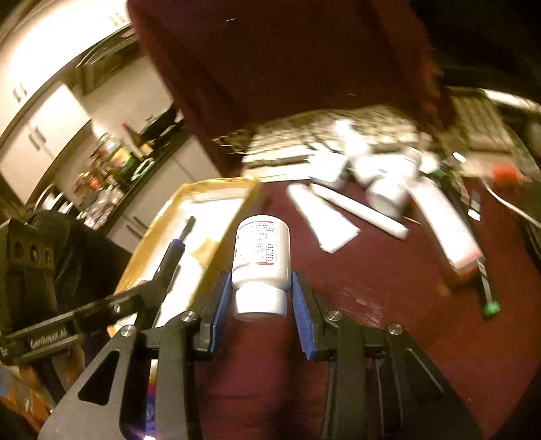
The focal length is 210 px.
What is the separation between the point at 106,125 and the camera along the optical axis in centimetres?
92.9

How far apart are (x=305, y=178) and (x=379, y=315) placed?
198mm

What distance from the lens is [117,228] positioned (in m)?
0.821

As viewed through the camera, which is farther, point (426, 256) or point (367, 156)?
point (367, 156)

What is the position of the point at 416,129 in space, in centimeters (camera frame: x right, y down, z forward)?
(18.8, -11.2, 18.5)

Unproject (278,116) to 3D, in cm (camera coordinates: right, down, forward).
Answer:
(2.7, -18.2, 33.2)

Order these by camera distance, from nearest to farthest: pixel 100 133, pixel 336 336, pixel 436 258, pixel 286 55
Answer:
pixel 336 336, pixel 436 258, pixel 286 55, pixel 100 133

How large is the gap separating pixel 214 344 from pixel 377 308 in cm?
13.0

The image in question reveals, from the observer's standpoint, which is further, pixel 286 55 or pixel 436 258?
pixel 286 55

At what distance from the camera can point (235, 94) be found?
32.4cm

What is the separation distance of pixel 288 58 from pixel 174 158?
90.8 cm

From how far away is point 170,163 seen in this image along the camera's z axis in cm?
97.9

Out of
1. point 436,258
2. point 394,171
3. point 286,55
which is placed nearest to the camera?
point 436,258

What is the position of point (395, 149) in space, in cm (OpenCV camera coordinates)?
(15.8, -8.6, 20.1)

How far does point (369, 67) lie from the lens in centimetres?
18.1

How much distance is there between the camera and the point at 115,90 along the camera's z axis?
35.88 inches

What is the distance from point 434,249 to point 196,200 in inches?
14.64

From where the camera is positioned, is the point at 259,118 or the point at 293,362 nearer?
the point at 293,362

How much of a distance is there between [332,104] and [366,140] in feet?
0.303

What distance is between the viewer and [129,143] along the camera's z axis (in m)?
0.975

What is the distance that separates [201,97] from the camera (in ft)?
1.072

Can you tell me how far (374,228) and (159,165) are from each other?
1026 millimetres

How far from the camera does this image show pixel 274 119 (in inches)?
13.37
